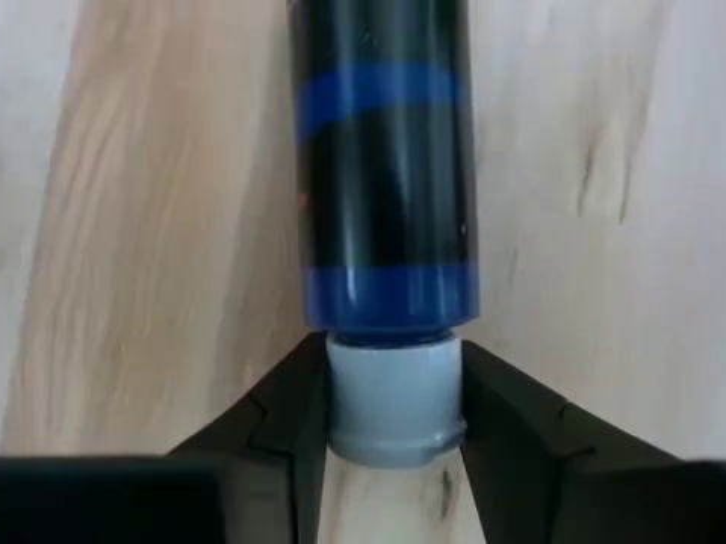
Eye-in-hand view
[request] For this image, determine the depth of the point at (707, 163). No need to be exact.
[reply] Seen from the camera, the point at (707, 163) lies at a depth of 12 centimetres.
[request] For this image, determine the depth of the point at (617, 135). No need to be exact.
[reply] Seen from the camera, the point at (617, 135) lies at a depth of 11 centimetres.
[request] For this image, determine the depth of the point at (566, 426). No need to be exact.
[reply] Seen from the camera, the point at (566, 426) lies at a depth of 7 centimetres.
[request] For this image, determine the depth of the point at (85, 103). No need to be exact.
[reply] Seen from the camera, the point at (85, 103) lies at a depth of 11 centimetres.
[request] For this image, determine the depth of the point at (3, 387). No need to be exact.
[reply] Seen from the camera, the point at (3, 387) lies at a depth of 11 centimetres.
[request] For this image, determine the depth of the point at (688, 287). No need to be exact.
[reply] Seen from the camera, the point at (688, 287) lies at a depth of 12 centimetres.
